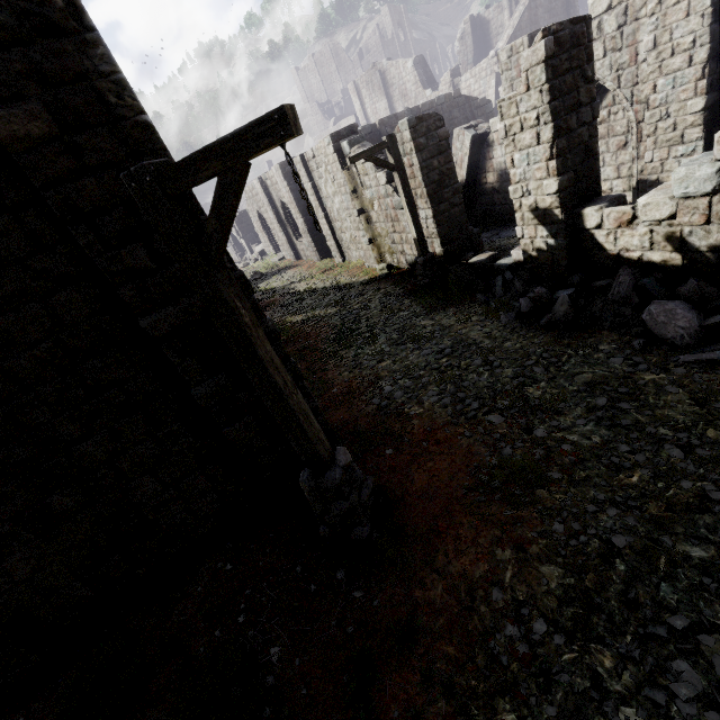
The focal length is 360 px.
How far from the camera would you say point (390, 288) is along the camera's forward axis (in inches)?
554

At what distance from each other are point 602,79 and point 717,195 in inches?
289

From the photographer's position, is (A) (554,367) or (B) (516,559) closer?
(B) (516,559)

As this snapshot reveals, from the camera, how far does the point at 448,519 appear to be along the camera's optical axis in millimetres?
4719

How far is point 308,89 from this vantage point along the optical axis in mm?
69938

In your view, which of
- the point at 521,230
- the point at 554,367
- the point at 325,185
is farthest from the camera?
the point at 325,185

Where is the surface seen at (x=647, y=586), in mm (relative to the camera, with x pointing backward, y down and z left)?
(-3398, 2140, -2713)

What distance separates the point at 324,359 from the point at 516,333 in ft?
16.9

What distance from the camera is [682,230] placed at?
20.9ft

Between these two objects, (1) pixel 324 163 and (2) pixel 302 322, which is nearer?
(2) pixel 302 322

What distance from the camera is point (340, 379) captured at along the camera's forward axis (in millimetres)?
9062

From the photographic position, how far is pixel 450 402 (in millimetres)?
6742

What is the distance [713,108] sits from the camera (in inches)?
347

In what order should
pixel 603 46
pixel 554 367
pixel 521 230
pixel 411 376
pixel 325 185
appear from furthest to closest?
pixel 325 185 > pixel 603 46 > pixel 521 230 > pixel 411 376 > pixel 554 367

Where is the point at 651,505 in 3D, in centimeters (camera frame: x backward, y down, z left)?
(-400, 162, -324)

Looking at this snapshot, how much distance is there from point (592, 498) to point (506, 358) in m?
3.53

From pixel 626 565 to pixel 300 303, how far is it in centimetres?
1505

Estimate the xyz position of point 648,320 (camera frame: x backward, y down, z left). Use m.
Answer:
(-6.38, -0.71, -5.11)

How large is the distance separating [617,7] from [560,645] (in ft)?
46.4

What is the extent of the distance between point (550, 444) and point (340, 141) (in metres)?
14.6

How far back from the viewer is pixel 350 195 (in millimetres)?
15812

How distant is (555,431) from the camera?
5.31m
